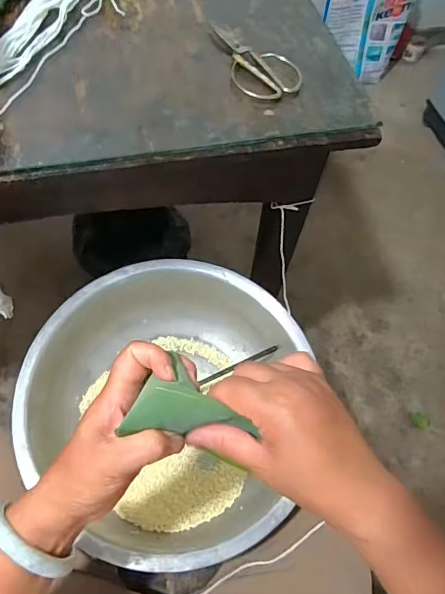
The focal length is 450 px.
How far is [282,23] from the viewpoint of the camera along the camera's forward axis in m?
0.56

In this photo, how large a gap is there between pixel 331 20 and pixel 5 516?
1.72 meters

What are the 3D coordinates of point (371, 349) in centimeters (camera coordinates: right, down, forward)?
(40.7, 14.4, 123.8)

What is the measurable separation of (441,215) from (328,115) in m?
1.34

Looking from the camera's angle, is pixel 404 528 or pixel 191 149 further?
pixel 191 149

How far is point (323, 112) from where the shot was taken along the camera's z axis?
493mm

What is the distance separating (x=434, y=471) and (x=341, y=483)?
0.97m

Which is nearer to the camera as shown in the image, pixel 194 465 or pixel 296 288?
pixel 194 465

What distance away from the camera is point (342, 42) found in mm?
1596

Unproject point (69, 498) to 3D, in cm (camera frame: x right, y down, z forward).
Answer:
(-10.4, 13.7, 30.5)

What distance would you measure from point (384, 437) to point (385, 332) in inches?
10.87

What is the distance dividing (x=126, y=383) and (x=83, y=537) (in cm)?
23.5

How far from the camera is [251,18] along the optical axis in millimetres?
562

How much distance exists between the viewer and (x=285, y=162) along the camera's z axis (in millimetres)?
582

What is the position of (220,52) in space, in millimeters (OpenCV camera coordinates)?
(-2, -287, 516)

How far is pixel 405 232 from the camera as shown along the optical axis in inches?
62.66

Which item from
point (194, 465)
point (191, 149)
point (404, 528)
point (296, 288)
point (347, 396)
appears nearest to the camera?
point (404, 528)

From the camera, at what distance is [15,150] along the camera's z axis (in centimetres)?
42.4

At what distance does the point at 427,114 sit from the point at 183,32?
141.8 centimetres

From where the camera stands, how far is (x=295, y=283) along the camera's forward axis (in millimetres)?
1347

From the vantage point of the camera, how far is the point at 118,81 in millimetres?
484

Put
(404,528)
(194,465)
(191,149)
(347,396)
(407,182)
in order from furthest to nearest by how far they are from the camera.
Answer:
(407,182)
(347,396)
(194,465)
(191,149)
(404,528)

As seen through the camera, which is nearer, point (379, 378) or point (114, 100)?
point (114, 100)
